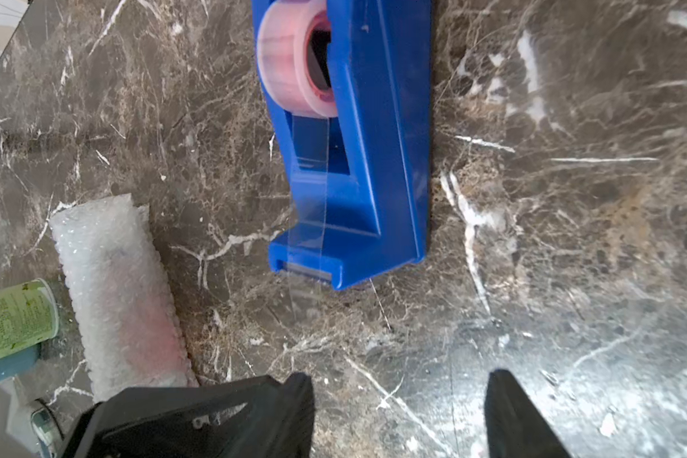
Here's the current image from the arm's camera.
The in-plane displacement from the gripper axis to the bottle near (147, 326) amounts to 209mm to the left and 155mm down.
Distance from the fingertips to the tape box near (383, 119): 97mm.
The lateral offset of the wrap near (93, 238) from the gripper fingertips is 248mm to the left.
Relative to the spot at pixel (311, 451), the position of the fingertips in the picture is higher.
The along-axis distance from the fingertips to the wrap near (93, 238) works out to 186mm.
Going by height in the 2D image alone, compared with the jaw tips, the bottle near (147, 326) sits higher.
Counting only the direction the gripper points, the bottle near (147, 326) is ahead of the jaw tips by 162mm.
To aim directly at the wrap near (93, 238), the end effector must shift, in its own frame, down.
